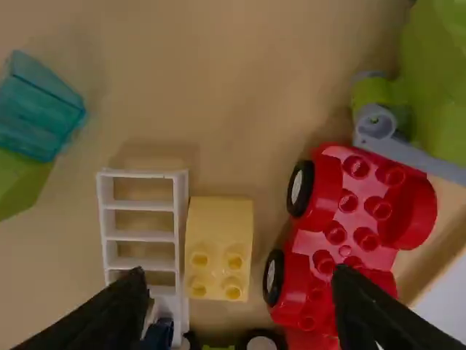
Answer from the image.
**Question:** How far does the red car sit from the gripper fingertips in metres?
**Answer:** 0.06 m

**Question:** Estimate the distance between the fingertips and the pale yellow block. I need it in metres.
**Answer:** 0.04 m

